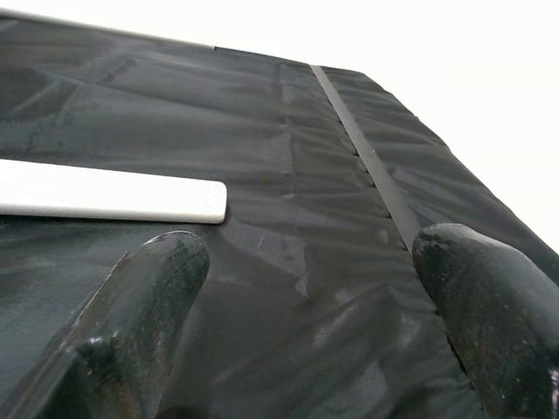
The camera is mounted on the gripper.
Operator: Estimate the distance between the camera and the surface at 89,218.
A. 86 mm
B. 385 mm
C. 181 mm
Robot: C
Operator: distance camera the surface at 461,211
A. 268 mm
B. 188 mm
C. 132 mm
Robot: A
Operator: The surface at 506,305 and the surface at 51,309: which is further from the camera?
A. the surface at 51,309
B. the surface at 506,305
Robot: A
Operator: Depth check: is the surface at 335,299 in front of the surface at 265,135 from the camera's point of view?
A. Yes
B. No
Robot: A
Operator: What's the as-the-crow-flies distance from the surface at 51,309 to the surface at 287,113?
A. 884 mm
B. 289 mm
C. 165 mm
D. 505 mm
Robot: B
